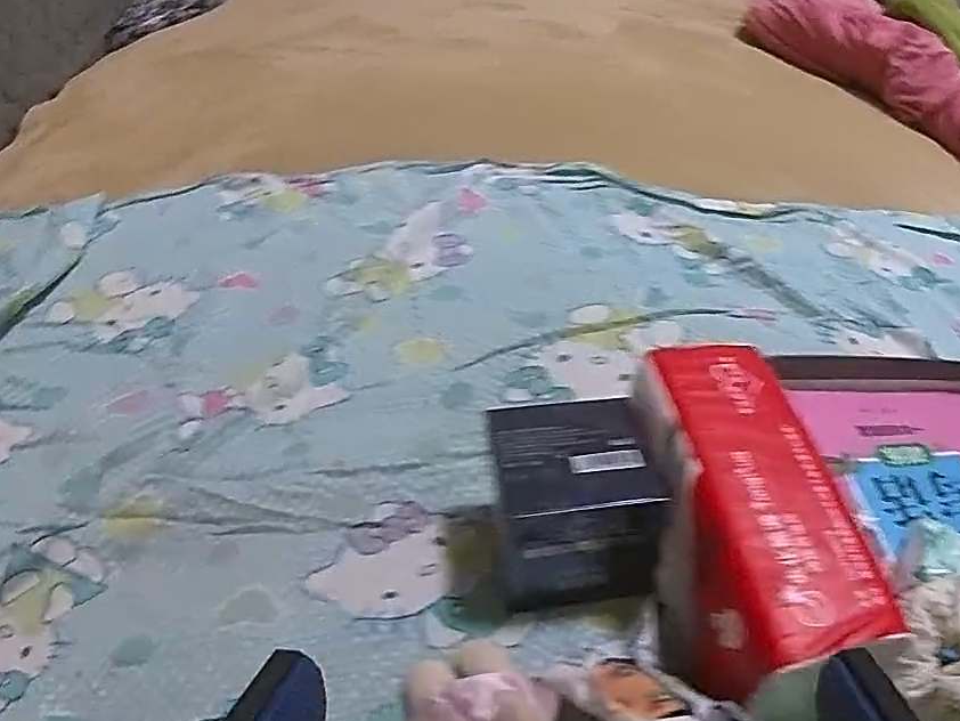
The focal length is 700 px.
the dark box near column 579, row 505 aperture needed: 8 cm
the blue cartoon-print sheet near column 104, row 454 z-depth: 35 cm
the dark box near column 579, row 505 observed depth: 31 cm
